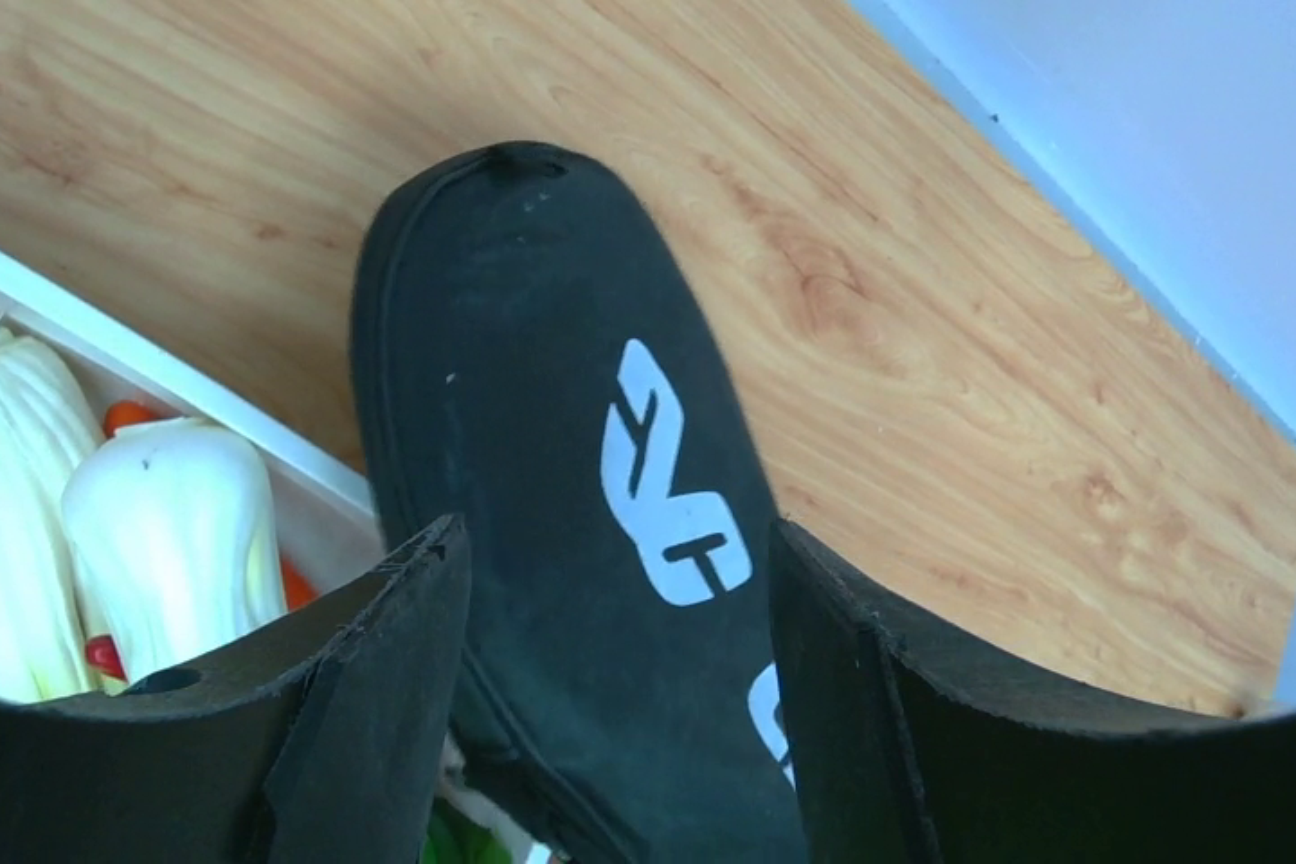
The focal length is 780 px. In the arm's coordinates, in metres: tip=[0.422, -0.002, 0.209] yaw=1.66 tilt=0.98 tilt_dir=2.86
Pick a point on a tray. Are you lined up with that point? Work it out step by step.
Tray: at (81, 326)
Going straight down, the gripper lands at: (389, 475)
Offset right in the image: about -0.097 m
Offset up in the image: about 0.045 m
Image right, in the arm's axes = (cos(yaw), sin(yaw)) = (cos(1.66), sin(1.66)) = (-0.089, 0.996)
Image up, in the arm's axes = (-sin(yaw), cos(yaw)) = (-0.996, -0.089)
Move = offset right * image right + offset up * image up = -0.097 * (-0.089, 0.996) + 0.045 * (-0.996, -0.089) = (-0.036, -0.101) m
Goal = tip + move = (0.422, -0.002) + (-0.036, -0.101) = (0.386, -0.103) m
Length of the move = sqrt((-0.036)^2 + (-0.101)^2) = 0.107 m
Lined up (within 0.02 m)? 0.107 >= 0.02, so no
